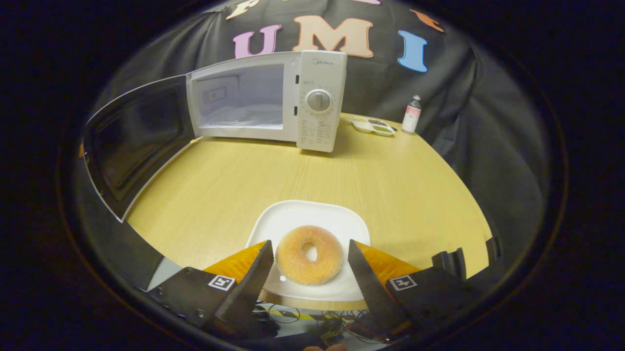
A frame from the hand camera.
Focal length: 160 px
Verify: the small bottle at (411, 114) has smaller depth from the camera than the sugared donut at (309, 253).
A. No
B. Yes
A
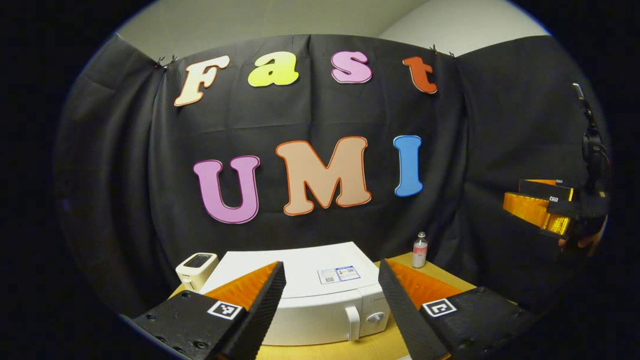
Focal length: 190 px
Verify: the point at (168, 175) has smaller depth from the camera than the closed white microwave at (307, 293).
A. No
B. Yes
A
